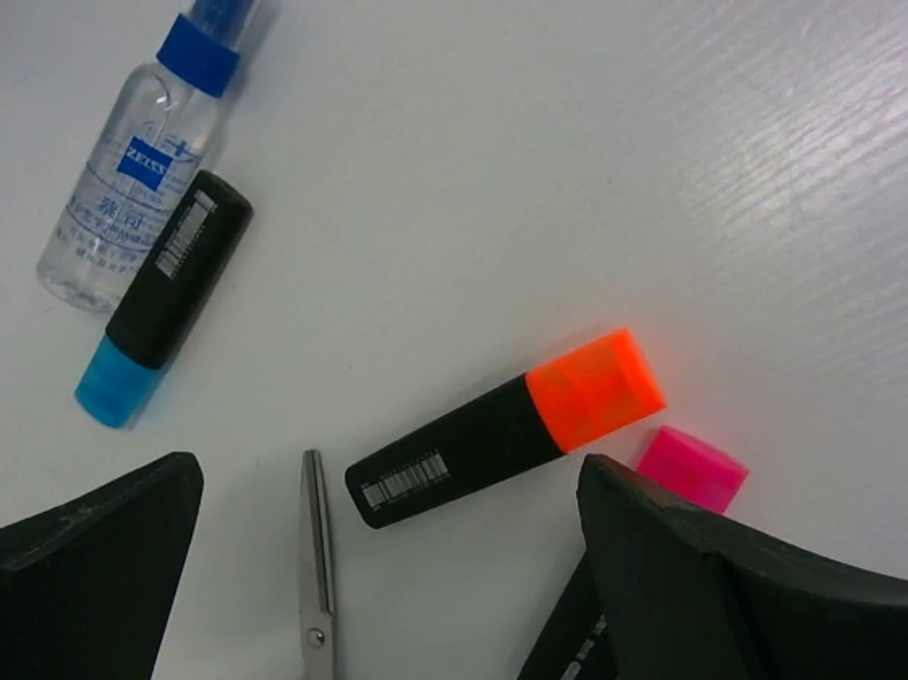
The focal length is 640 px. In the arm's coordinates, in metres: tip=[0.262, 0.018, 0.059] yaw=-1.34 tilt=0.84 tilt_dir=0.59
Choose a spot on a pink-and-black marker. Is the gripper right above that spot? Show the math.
Pink-and-black marker: at (690, 470)
Spot straight below the gripper: (450, 432)
Gap right in the picture ≈ 0.068 m
Gap up in the picture ≈ -0.007 m
Picture right, in the arm's axes = (cos(yaw), sin(yaw)) = (cos(-1.34), sin(-1.34)) = (0.229, -0.973)
Picture up, in the arm's axes = (-sin(yaw), cos(yaw)) = (0.973, 0.229)
Move = gap right * picture right + gap up * picture up = 0.068 * (0.229, -0.973) + (-0.007) * (0.973, 0.229) = (0.009, -0.068) m
New position = tip + move = (0.262, 0.018) + (0.009, -0.068) = (0.271, -0.050) m
Distance to move = sqrt(0.009^2 + (-0.068)^2) = 0.069 m
Lined up (within 0.02 m)? 0.069 >= 0.02, so no
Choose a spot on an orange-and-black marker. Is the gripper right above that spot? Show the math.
Orange-and-black marker: at (504, 428)
Spot straight below the gripper: (450, 432)
Gap right in the picture ≈ 0.017 m
Gap up in the picture ≈ 0.003 m
Picture right, in the arm's axes = (cos(yaw), sin(yaw)) = (cos(-1.34), sin(-1.34)) = (0.229, -0.973)
Picture up, in the arm's axes = (-sin(yaw), cos(yaw)) = (0.973, 0.229)
Move = gap right * picture right + gap up * picture up = 0.017 * (0.229, -0.973) + 0.003 * (0.973, 0.229) = (0.007, -0.016) m
New position = tip + move = (0.262, 0.018) + (0.007, -0.016) = (0.269, 0.002) m
Distance to move = sqrt(0.007^2 + (-0.016)^2) = 0.017 m
Lined up (within 0.02 m)? 0.017 < 0.02, so yes
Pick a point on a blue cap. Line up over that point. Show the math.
Blue cap: at (199, 55)
Spot straight below the gripper: (450, 432)
Gap right in the picture ≈ -0.080 m
Gap up in the picture ≈ 0.118 m
Picture right, in the arm's axes = (cos(yaw), sin(yaw)) = (cos(-1.34), sin(-1.34)) = (0.229, -0.973)
Picture up, in the arm's axes = (-sin(yaw), cos(yaw)) = (0.973, 0.229)
Move = gap right * picture right + gap up * picture up = -0.080 * (0.229, -0.973) + 0.118 * (0.973, 0.229) = (0.096, 0.105) m
New position = tip + move = (0.262, 0.018) + (0.096, 0.105) = (0.358, 0.123) m
Distance to move = sqrt(0.096^2 + 0.105^2) = 0.142 m
Lined up to begin with (within 0.02 m)? 0.142 >= 0.02, so no
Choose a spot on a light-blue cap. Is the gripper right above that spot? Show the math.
Light-blue cap: at (120, 384)
Spot straight below the gripper: (450, 432)
Gap right in the picture ≈ -0.132 m
Gap up in the picture ≈ 0.010 m
Picture right, in the arm's axes = (cos(yaw), sin(yaw)) = (cos(-1.34), sin(-1.34)) = (0.229, -0.973)
Picture up, in the arm's axes = (-sin(yaw), cos(yaw)) = (0.973, 0.229)
Move = gap right * picture right + gap up * picture up = -0.132 * (0.229, -0.973) + 0.010 * (0.973, 0.229) = (-0.020, 0.131) m
New position = tip + move = (0.262, 0.018) + (-0.020, 0.131) = (0.242, 0.149) m
Distance to move = sqrt((-0.020)^2 + 0.131^2) = 0.133 m
Lined up (within 0.02 m)? 0.133 >= 0.02, so no
